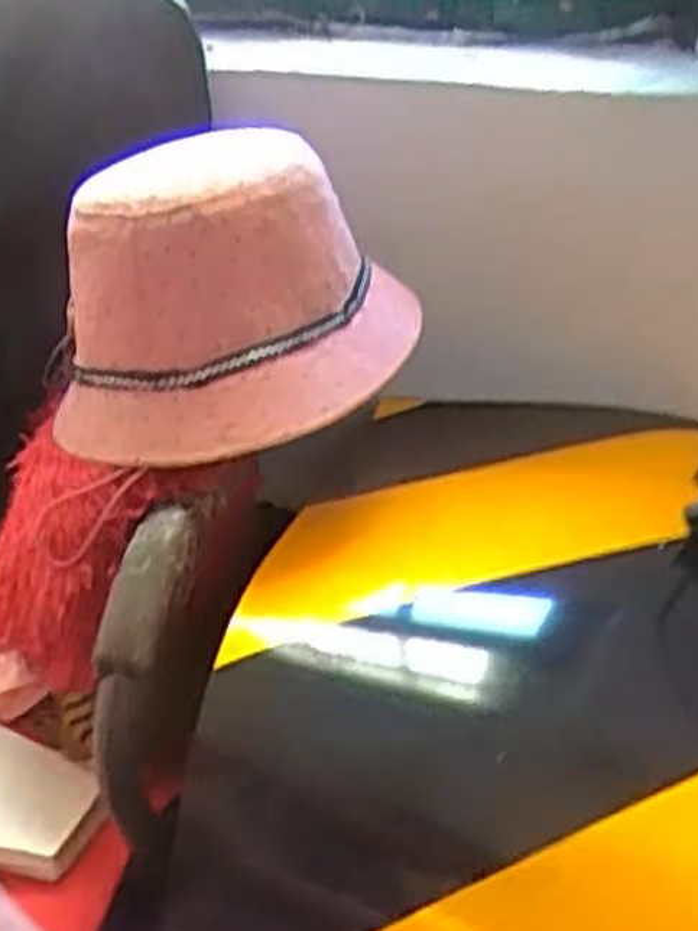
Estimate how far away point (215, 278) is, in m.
0.594
